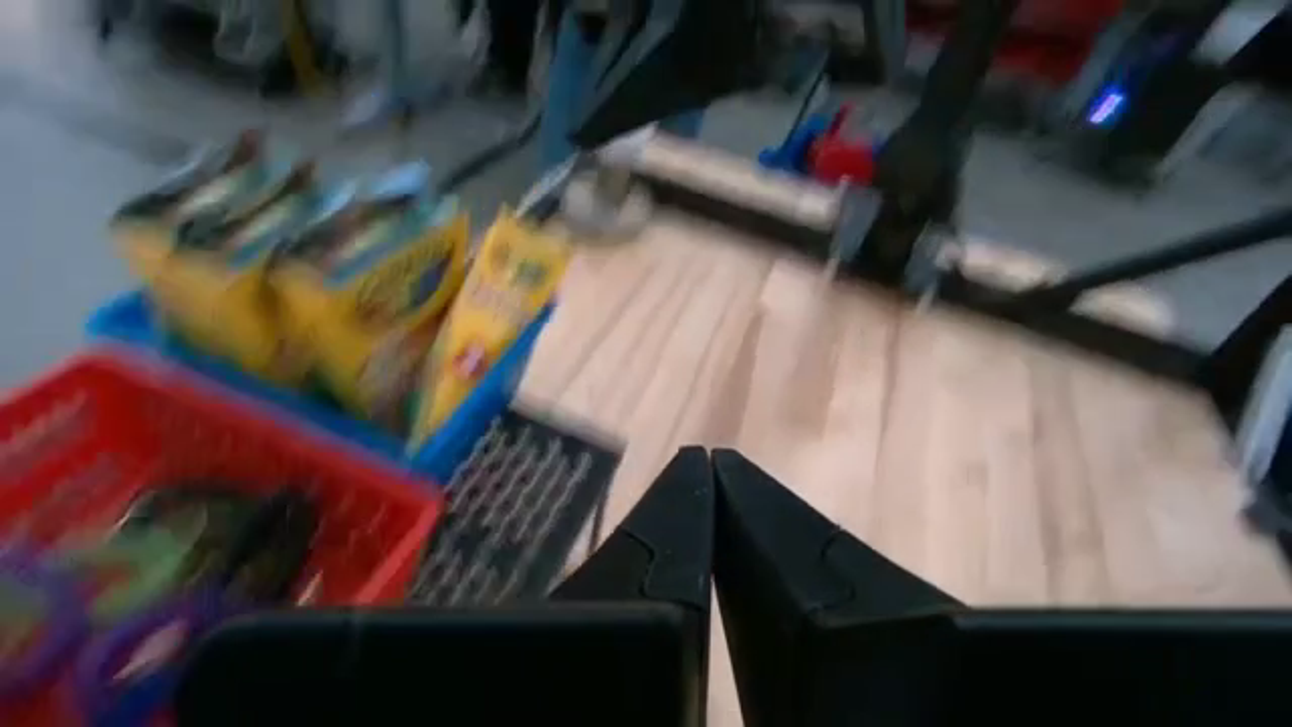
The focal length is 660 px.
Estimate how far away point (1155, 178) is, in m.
3.508
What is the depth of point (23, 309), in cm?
163.5
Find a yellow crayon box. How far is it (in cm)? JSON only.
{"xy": [370, 271], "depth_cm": 23.4}
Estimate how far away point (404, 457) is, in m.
0.234
